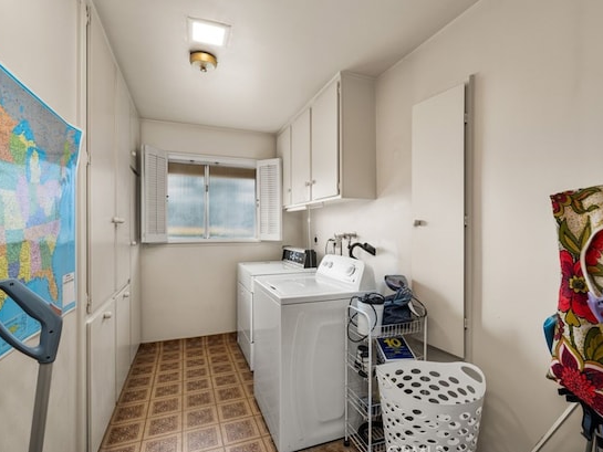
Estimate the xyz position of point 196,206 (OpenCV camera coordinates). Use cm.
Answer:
(-129, -24, 340)

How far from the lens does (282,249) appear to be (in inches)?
141

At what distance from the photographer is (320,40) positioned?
1.74 meters

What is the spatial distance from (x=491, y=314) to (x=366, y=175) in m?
1.22

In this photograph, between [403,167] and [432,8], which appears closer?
[432,8]

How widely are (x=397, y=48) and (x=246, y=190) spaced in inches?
92.6

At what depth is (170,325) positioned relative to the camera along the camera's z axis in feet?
10.5

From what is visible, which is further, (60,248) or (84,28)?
(84,28)

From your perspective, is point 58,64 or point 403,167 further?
point 403,167

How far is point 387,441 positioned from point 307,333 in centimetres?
64

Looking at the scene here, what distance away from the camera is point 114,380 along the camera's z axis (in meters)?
1.95

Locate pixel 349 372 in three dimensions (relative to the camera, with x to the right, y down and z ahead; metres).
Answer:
(0.30, 0.93, 1.74)

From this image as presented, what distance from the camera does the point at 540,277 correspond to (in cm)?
118

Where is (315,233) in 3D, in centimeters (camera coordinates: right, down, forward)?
(17, 9, 320)

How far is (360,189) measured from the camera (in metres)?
2.12

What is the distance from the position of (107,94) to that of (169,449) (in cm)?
223

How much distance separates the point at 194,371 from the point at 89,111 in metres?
2.27

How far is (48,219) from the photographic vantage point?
3.34 ft

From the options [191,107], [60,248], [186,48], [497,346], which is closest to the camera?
[60,248]

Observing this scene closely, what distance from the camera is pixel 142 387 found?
2339mm

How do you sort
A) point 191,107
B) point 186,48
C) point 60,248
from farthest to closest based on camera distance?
point 191,107, point 186,48, point 60,248

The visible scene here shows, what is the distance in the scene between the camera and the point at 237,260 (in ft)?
11.3

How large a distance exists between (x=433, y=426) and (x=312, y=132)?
224 cm
